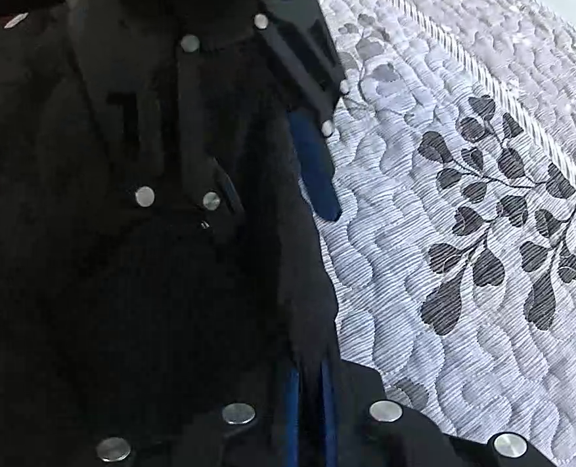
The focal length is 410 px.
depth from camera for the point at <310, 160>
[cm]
17.4 cm
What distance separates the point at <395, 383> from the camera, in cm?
21.3 cm
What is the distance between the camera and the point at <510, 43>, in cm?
31.7 cm
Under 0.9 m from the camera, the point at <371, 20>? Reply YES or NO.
YES
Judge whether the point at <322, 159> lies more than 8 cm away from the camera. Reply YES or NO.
YES
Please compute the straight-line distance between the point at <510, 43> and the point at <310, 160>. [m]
0.292 m
